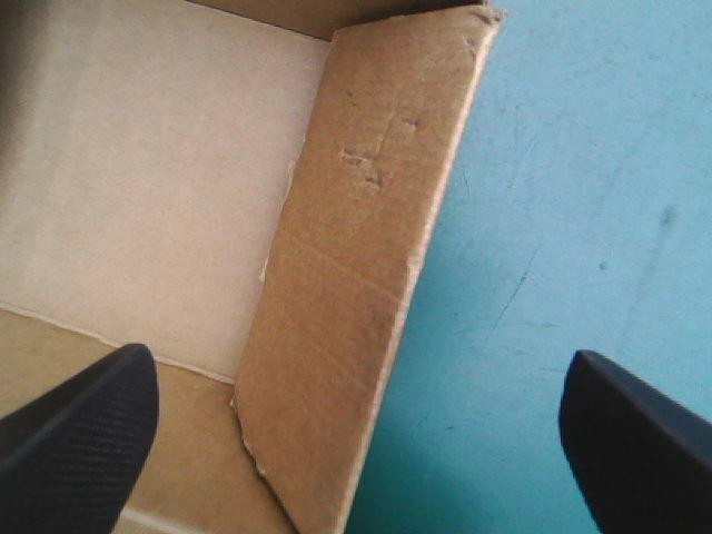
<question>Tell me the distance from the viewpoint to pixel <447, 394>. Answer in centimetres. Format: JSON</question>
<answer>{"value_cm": 26.8}</answer>
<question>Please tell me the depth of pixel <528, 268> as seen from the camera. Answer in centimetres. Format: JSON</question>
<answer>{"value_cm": 26.6}</answer>
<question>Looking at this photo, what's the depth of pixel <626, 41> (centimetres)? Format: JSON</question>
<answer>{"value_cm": 26.5}</answer>
